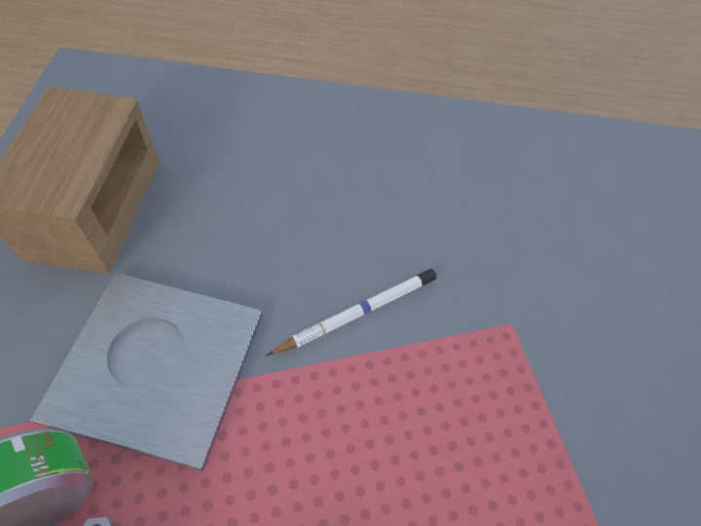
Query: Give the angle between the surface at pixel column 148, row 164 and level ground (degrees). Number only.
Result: 89
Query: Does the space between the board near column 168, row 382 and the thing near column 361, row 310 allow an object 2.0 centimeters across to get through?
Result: No.
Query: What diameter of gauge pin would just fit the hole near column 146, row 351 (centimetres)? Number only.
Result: 5.3
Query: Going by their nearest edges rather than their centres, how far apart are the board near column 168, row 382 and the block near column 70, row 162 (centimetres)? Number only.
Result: 0.9
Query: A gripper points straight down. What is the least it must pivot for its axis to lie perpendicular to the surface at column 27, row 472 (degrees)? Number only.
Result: 36
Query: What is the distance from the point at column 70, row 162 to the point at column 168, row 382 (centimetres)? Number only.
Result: 17.2
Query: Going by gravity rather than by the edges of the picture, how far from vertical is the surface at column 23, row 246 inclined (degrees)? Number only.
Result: 0
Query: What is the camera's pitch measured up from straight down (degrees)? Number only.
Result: 32
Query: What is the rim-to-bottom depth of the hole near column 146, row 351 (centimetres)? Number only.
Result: 0.6
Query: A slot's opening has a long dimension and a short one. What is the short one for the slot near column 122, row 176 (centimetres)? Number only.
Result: 3.6
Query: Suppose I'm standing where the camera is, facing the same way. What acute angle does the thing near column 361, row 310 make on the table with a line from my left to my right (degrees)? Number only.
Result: 30
